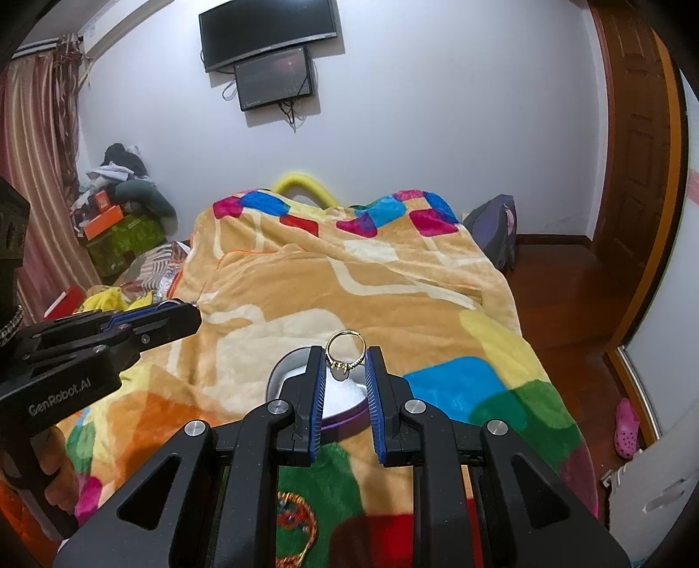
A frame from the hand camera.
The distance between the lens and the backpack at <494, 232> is 1187 mm.
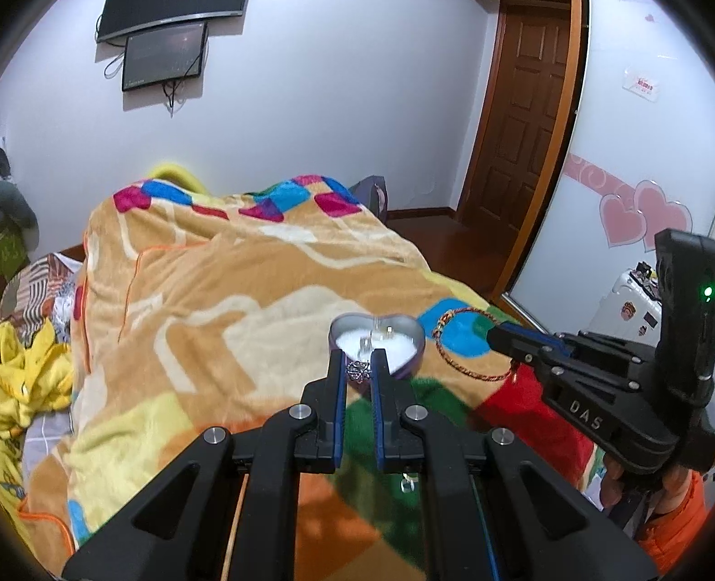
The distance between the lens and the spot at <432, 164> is 1875 mm.
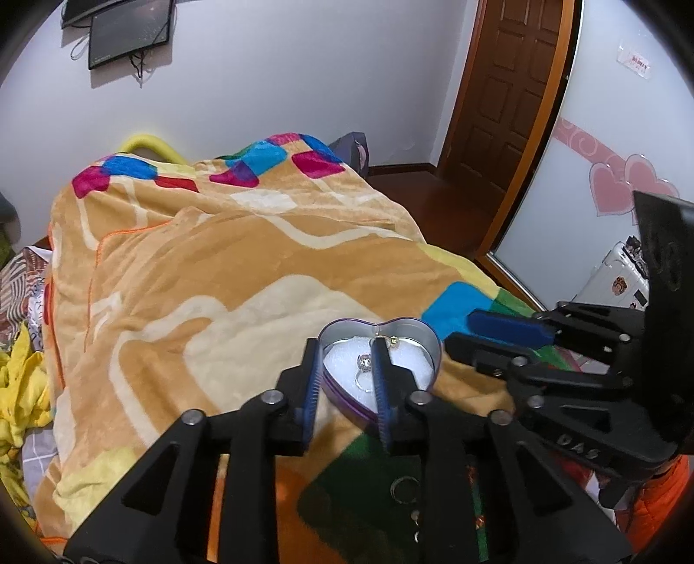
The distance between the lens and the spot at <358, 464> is 159 mm.
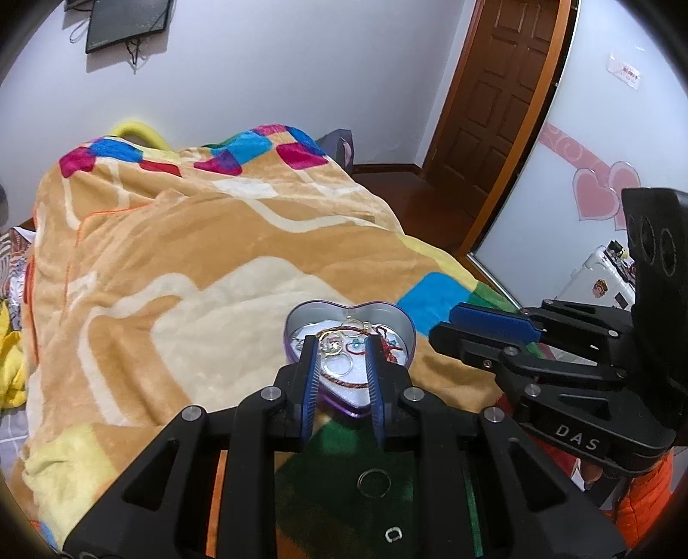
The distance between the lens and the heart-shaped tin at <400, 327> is 206 mm.
